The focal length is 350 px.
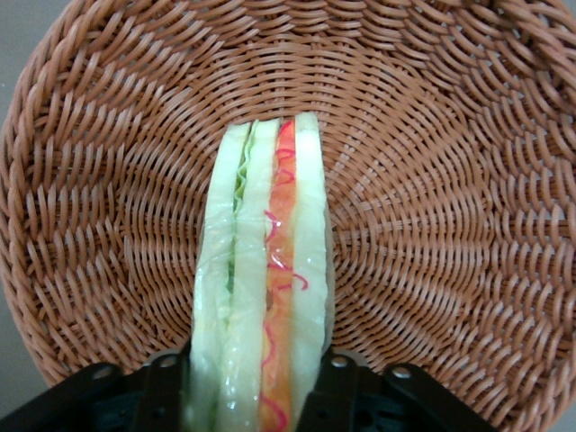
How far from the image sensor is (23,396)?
242mm

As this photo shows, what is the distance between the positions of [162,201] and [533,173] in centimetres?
19.8

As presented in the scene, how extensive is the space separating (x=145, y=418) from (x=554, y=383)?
180 millimetres

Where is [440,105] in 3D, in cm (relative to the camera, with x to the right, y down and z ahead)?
(8.1, -6.2, 18.7)

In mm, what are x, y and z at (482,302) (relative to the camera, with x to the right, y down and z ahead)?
(112, 48, 203)

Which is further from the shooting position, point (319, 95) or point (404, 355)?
point (404, 355)

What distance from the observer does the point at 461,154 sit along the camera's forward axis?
0.19 meters

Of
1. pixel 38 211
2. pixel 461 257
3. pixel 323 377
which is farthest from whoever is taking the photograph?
pixel 461 257

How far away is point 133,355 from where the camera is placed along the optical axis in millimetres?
205

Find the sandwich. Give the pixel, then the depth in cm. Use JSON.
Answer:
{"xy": [261, 244], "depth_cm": 12.7}

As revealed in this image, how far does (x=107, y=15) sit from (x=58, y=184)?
8.6cm

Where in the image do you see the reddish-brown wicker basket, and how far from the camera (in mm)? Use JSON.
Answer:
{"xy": [432, 180], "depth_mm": 192}

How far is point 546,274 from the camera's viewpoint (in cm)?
17.3

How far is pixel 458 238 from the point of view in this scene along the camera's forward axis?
0.639 ft

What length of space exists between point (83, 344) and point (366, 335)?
0.16m

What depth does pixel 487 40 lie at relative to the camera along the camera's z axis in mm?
153

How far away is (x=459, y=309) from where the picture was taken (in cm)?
20.5

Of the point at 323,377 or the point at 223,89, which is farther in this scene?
the point at 223,89

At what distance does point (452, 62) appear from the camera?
169 mm
